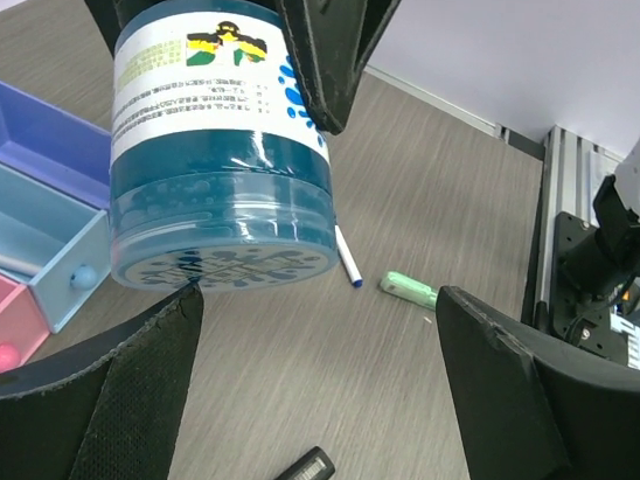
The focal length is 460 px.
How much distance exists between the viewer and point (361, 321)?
1.425ft

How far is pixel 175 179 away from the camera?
11.1cm

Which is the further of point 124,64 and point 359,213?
point 359,213

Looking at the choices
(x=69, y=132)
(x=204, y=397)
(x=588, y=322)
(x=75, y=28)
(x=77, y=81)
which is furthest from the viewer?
(x=75, y=28)

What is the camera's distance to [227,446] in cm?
34.3

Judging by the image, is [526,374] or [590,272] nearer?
[526,374]

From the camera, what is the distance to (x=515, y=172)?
63.9 centimetres

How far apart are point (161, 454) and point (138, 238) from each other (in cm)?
5.2

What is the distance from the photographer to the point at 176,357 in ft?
0.40

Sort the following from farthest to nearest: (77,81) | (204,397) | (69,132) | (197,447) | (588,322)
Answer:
(77,81) → (588,322) → (69,132) → (204,397) → (197,447)

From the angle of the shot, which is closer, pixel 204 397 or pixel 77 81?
pixel 204 397

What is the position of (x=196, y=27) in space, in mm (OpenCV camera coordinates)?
(-32, -56, 120)

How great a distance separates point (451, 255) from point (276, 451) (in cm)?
28.4

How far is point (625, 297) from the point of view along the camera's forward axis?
548 millimetres

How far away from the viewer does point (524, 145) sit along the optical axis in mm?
727

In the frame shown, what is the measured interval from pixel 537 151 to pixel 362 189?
36.4cm

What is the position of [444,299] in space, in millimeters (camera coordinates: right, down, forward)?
(38, 18, 139)

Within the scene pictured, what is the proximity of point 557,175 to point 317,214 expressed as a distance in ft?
2.12

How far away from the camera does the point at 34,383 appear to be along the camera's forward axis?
7.2 centimetres

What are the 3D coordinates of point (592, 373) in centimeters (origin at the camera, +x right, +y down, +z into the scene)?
(4.6, 2.2, 7.5)

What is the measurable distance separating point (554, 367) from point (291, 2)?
0.11m

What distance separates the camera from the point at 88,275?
348mm

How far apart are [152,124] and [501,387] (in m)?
0.10
